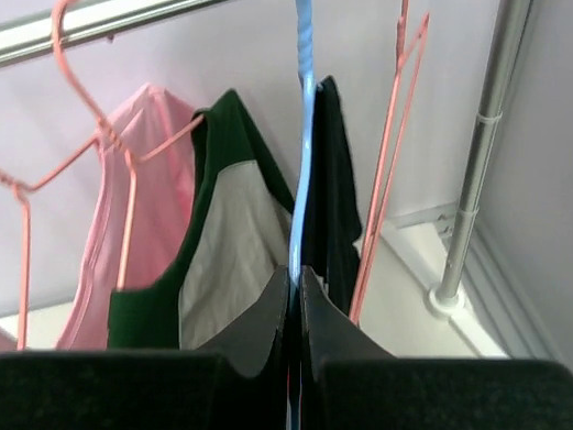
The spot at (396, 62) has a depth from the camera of 576 mm.
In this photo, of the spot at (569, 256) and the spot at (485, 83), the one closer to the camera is the spot at (485, 83).
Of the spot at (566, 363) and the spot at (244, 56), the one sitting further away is the spot at (566, 363).
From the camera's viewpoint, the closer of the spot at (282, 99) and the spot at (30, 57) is the spot at (30, 57).
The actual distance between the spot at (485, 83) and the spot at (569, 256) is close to 345 mm.
